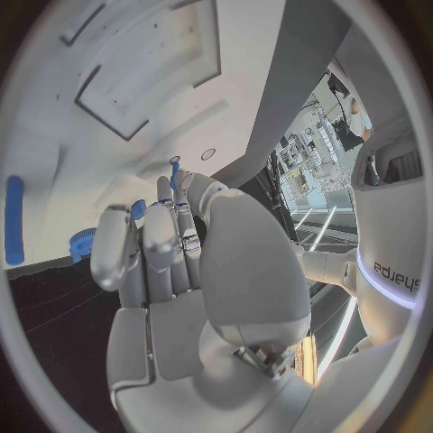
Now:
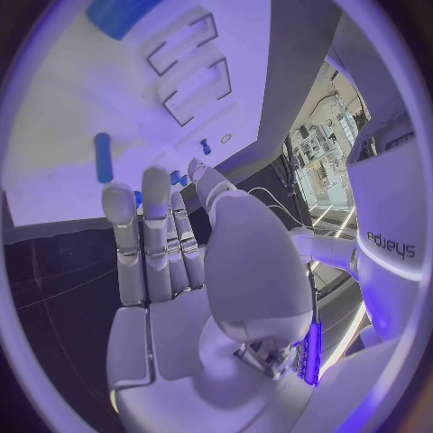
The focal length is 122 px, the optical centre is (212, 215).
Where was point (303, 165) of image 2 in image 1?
[283, 173]
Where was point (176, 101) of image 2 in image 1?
[104, 90]
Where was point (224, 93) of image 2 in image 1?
[206, 75]
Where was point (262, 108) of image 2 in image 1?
[258, 114]
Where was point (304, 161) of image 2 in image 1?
[284, 169]
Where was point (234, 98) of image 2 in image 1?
[223, 94]
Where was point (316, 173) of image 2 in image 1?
[295, 180]
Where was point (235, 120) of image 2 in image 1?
[222, 128]
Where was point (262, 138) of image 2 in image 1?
[249, 152]
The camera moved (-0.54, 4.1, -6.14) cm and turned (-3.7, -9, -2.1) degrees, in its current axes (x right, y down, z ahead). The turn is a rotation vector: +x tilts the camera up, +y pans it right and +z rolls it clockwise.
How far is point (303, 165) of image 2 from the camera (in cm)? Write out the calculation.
Same point in image 1: (283, 173)
Lens distortion: too large to triangulate
Estimated depth ≈ 282.7 cm
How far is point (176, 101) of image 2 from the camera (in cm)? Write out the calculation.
Same point in image 1: (104, 90)
Lens distortion: too large to triangulate
Estimated depth ≈ 9.4 cm
